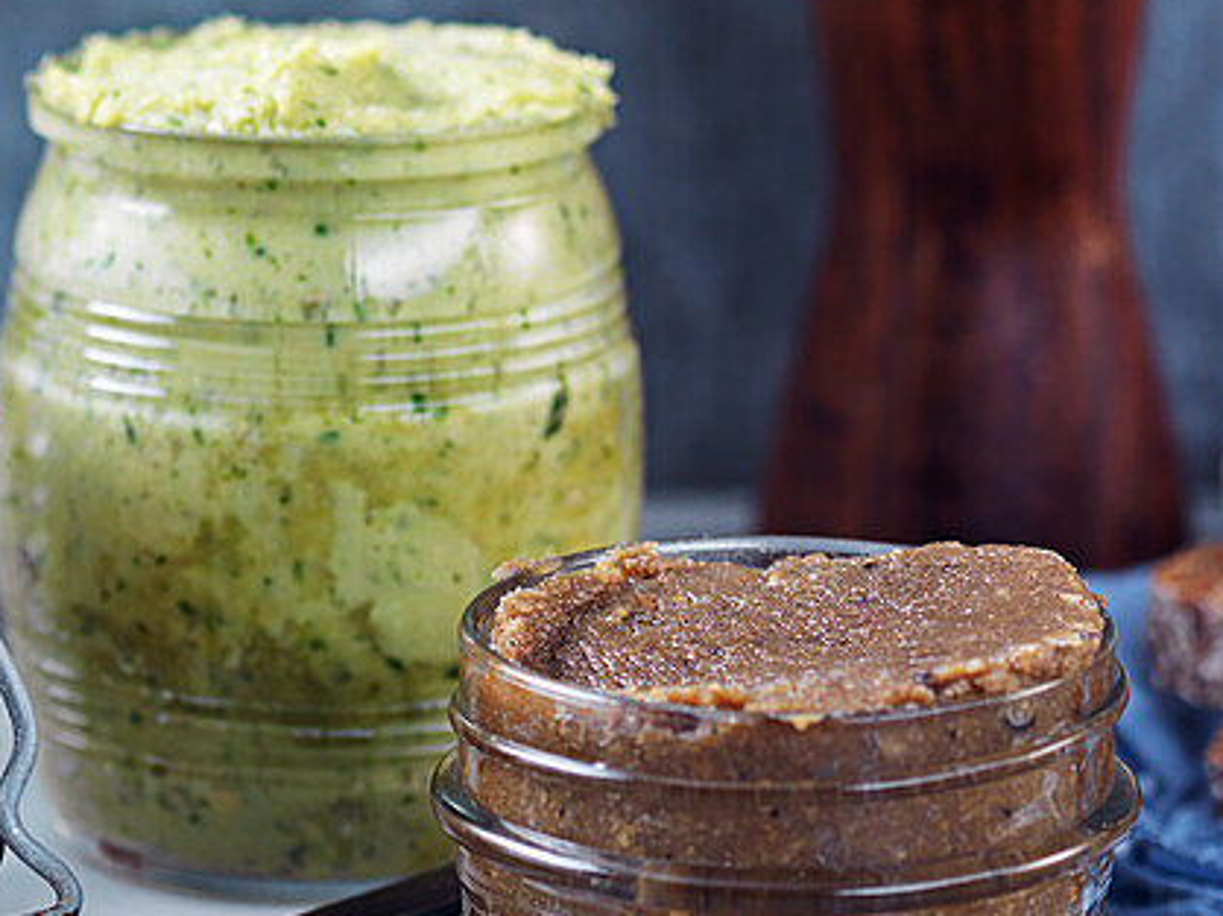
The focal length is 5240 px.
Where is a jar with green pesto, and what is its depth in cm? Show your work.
Position in the image: (296, 419)
Endpoints: (194, 876), (387, 27)
Apparent size = sqrt((387 - 194)**2 + (876 - 27)**2) = 871 px
Physical size ~ 10.3 cm
Distance from the camera = focal length * physical size / apparent size = 5240 * 10.3 / 871 = 62.0 cm
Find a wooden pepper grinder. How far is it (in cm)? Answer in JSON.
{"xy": [984, 71], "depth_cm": 74.5}
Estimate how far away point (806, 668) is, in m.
0.547
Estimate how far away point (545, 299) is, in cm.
62.3
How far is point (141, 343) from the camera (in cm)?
62.0
